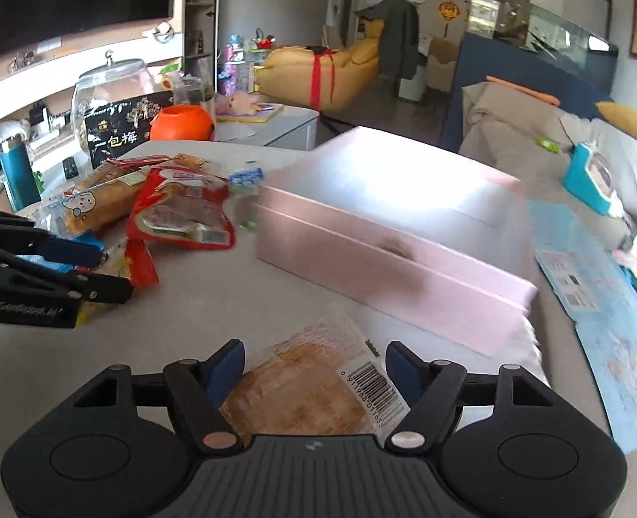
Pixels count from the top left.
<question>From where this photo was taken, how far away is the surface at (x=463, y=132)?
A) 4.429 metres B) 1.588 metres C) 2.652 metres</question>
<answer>B</answer>
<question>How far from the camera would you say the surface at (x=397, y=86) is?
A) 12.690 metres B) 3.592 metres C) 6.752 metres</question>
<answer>B</answer>
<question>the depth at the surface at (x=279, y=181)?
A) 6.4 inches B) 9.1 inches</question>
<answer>B</answer>
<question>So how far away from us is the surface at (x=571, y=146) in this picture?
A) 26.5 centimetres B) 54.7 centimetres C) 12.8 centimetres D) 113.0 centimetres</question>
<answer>D</answer>
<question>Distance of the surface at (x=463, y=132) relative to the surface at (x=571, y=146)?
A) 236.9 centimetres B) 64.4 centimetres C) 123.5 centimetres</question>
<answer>B</answer>
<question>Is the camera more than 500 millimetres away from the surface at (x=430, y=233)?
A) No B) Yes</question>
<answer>A</answer>
